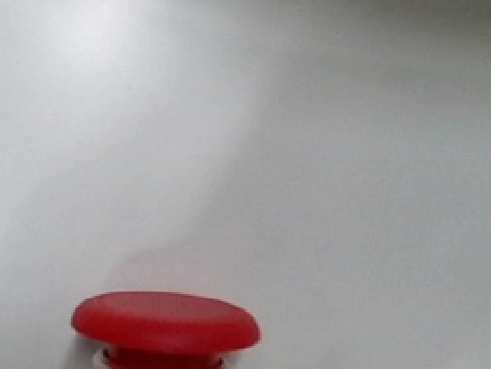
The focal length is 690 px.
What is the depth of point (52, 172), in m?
0.156
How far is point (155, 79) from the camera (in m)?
0.156
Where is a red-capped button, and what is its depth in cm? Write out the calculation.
Position in the image: (159, 336)
Edges: (73, 327), (255, 342)
Size in pixels = sqrt((255 - 73)^2 + (342 - 327)^2) = 183 px
Real size: about 3.6 cm
Distance from the camera = focal length * real size / size in pixels = 690 * 3.6 / 183 = 13.6 cm
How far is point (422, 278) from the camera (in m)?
0.164
